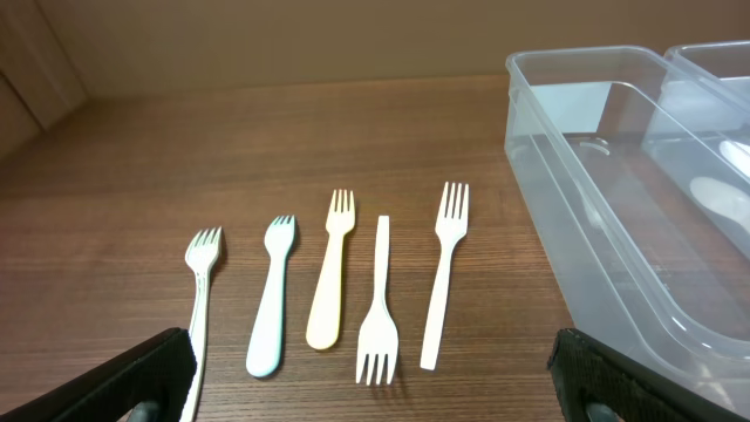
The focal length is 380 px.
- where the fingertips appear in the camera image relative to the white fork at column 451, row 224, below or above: below
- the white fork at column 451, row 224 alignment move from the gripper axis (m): right: 0.068; down: 0.085
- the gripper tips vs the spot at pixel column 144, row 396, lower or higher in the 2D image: higher
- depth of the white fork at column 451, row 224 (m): 0.336
